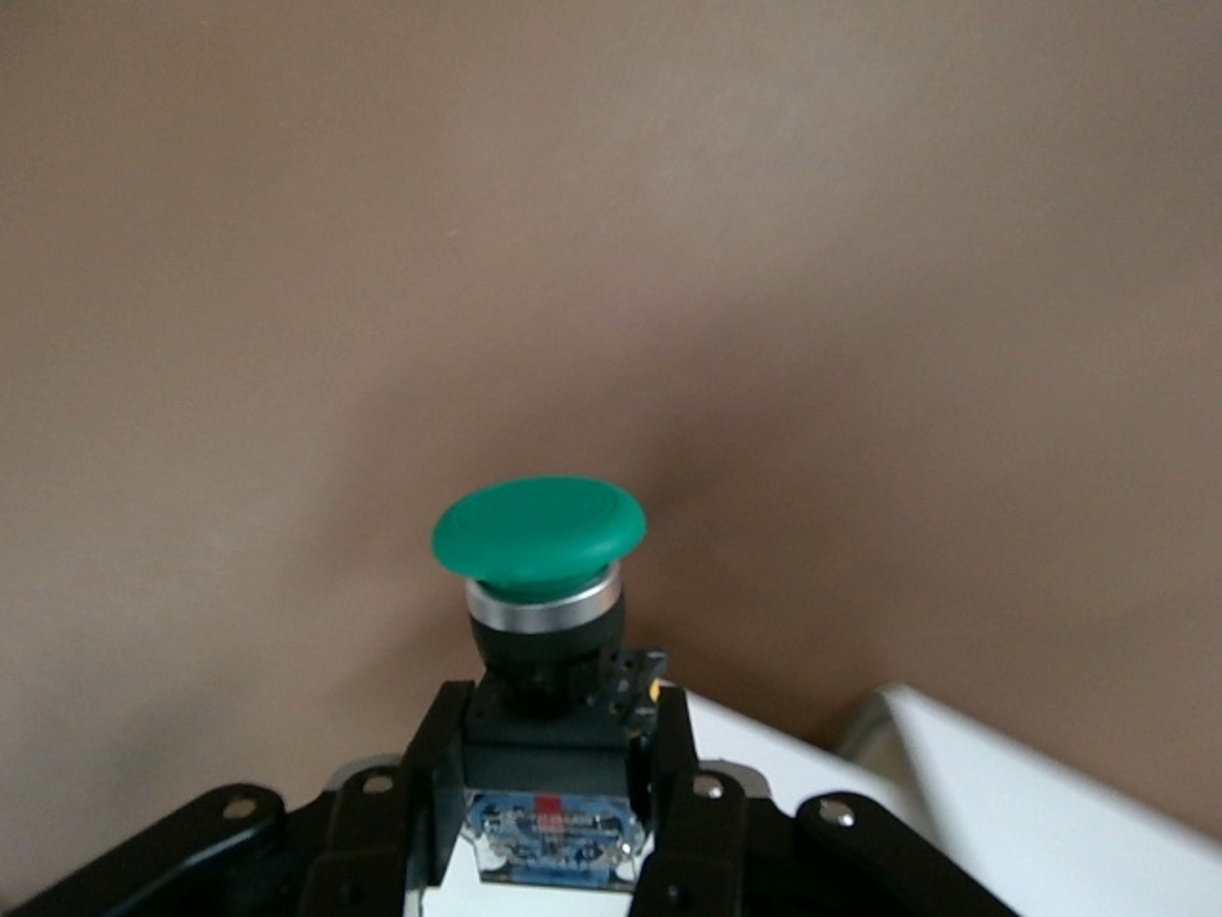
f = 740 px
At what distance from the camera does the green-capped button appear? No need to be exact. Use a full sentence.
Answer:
The camera sees the green-capped button at a depth of 13 cm.
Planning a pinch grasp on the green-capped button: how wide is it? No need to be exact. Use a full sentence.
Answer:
From the image, the width of the green-capped button is estimated at 4 cm.
